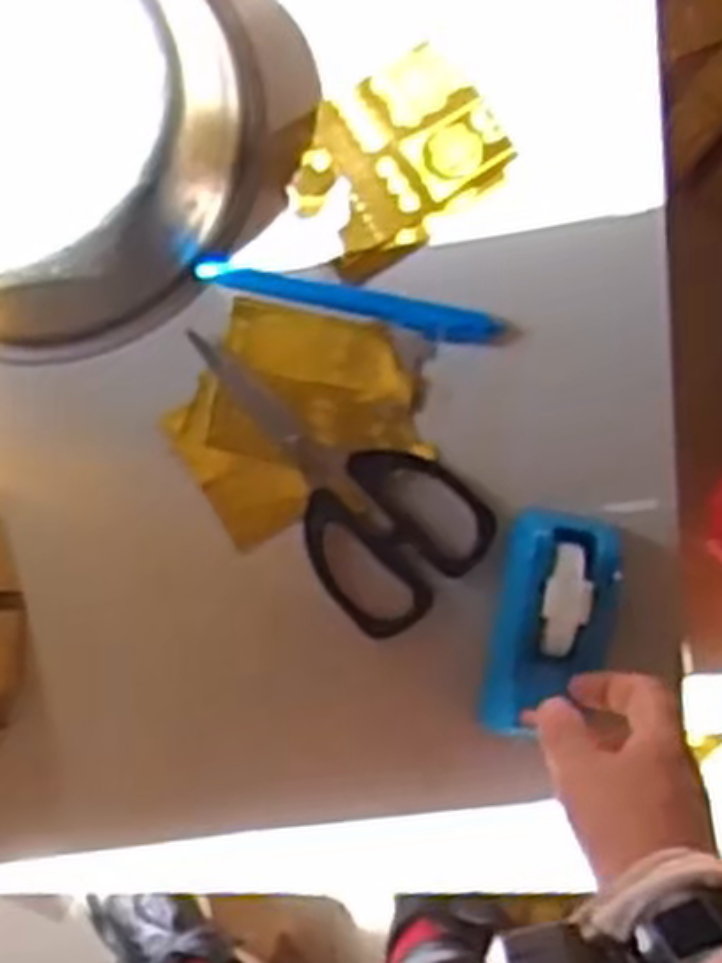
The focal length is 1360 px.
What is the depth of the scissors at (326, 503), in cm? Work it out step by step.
Edges: (204, 337), (445, 576)
True span parallel to the image plane ≈ 17.6 cm
Apparent span = √((445 − 204)² + (576 − 337)²) = 339 px
Distance from the camera = focal length × true span / apparent span = 1360 × 17.6 / 339 = 70.6 cm
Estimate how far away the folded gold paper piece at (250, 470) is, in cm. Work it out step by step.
Edges: (174, 453), (396, 338)
True span parallel to the image plane ≈ 13.2 cm
Apparent span = √((396 − 174)² + (453 − 338)²) = 250 px
Distance from the camera = focal length × true span / apparent span = 1360 × 13.2 / 250 = 71.8 cm
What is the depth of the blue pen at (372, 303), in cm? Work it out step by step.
Edges: (196, 271), (507, 337)
True span parallel to the image plane ≈ 16.9 cm
Apparent span = √((507 − 196)² + (337 − 271)²) = 318 px
Distance from the camera = focal length × true span / apparent span = 1360 × 16.9 / 318 = 72.3 cm
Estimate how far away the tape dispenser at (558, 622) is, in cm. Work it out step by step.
Edges: (560, 512), (521, 734)
True span parallel to the image plane ≈ 11.1 cm
Apparent span = √((560 − 521)² + (734 − 512)²) = 225 px
Distance from the camera = focal length × true span / apparent span = 1360 × 11.1 / 225 = 67.1 cm
